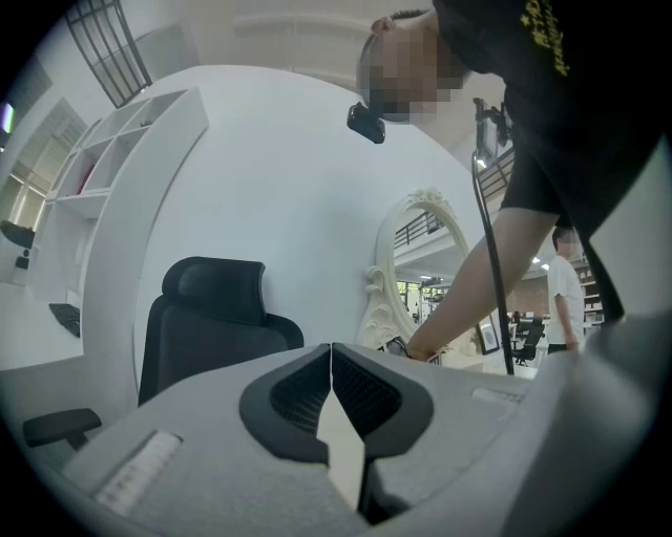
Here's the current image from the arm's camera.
### Depth difference? the spot at (420, 154) vs. the spot at (374, 299). Report lengths in cm.
26.5 cm.

### Need depth of the spot at (294, 255) from the camera. Report lengths in cm.
53.1 cm.

### What's the distance from my viewpoint to the spot at (235, 340)? Report lengths in cm.
35.0 cm.

### how far away is the spot at (395, 175) from the camera in this shot
Report lengths in cm.
69.9 cm.

### Where along the depth axis is the spot at (426, 254), counting from the camera? Report lengths in cm.
66.6 cm.

### Along the viewing direction, how far away is the spot at (227, 339)? Report lengths in cm.
34.7 cm.

